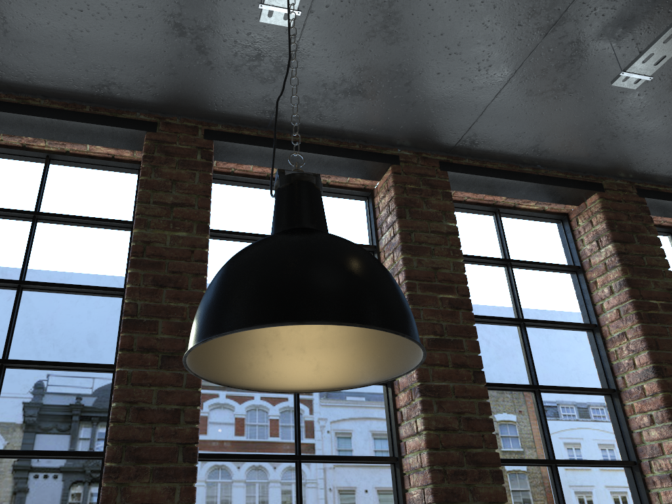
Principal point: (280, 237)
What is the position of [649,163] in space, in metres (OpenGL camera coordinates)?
(2.00, 0.40, -3.15)

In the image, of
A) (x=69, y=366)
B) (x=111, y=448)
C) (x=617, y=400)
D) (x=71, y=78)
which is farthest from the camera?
(x=617, y=400)

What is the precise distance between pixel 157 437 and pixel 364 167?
5.34 ft

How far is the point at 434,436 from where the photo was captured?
7.55 feet

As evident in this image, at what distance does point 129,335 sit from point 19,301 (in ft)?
1.93

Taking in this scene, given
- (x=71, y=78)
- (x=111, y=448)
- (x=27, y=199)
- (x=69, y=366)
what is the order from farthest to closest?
(x=27, y=199)
(x=71, y=78)
(x=69, y=366)
(x=111, y=448)

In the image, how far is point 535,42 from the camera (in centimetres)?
238

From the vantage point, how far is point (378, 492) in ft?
7.99

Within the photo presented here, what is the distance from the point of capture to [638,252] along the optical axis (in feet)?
9.94

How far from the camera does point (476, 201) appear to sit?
325 cm

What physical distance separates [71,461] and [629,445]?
8.37ft

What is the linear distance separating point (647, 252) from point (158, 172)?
2548mm

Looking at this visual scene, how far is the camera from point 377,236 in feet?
9.81

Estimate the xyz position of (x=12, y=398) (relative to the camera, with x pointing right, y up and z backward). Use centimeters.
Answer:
(-106, -63, -227)

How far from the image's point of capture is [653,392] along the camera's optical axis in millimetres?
2705

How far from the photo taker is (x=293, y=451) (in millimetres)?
2430

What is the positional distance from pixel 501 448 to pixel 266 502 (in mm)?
1126

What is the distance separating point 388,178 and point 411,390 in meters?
1.07

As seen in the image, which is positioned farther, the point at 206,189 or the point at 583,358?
the point at 583,358

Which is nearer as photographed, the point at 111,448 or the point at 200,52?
the point at 111,448

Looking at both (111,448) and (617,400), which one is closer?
(111,448)

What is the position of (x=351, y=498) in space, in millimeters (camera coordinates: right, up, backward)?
(294, -1083, -2396)

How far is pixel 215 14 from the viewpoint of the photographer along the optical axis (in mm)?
2229
